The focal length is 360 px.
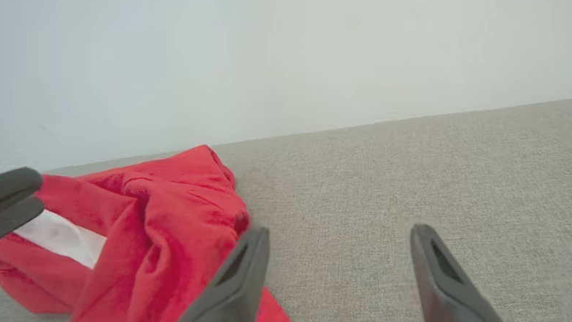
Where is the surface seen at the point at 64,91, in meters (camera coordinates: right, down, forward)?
(-0.398, -0.120, 0.750)

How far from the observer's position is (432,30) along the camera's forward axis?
545 millimetres

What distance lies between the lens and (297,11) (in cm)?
58.9

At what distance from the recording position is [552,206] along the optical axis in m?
0.223

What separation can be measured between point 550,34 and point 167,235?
588 millimetres

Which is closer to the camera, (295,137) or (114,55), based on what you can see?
(295,137)

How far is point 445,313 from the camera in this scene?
7.2 cm

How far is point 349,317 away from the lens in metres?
0.194

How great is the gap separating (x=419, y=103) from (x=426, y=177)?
33.5 cm

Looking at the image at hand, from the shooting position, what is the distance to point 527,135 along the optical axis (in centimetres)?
32.2

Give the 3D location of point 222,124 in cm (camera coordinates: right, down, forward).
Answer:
(-11.1, -6.4, 70.2)

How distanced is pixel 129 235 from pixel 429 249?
0.192 metres

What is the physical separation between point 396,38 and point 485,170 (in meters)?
0.343

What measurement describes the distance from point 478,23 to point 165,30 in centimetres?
48.9

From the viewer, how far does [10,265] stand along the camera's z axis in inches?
10.82

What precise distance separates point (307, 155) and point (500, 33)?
37.0 centimetres

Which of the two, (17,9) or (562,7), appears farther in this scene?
(17,9)

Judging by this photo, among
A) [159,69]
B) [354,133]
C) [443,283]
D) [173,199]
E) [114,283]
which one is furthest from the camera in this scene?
[159,69]

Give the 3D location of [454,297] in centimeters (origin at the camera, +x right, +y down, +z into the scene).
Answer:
(3.9, 3.1, 7.4)

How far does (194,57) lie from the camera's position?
0.662 metres

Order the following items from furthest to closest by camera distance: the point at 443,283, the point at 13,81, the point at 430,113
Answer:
1. the point at 13,81
2. the point at 430,113
3. the point at 443,283

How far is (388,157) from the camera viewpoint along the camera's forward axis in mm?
345

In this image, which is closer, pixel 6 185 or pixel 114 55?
pixel 6 185
